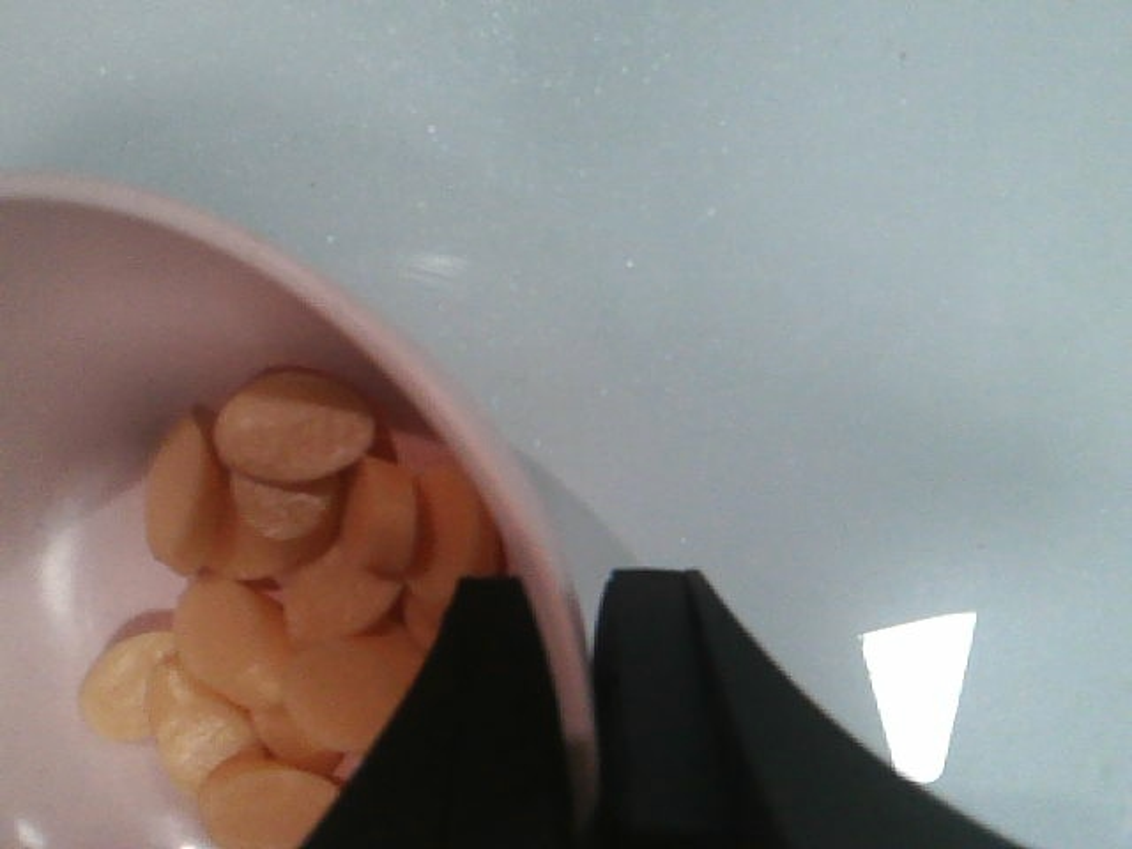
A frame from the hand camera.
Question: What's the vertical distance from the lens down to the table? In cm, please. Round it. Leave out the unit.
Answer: 15

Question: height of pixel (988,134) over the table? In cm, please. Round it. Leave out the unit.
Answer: 0

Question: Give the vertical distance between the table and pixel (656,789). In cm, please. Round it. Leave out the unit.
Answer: 7

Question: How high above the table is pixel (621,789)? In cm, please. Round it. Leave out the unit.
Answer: 7

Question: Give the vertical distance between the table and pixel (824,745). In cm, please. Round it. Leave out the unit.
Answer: 7

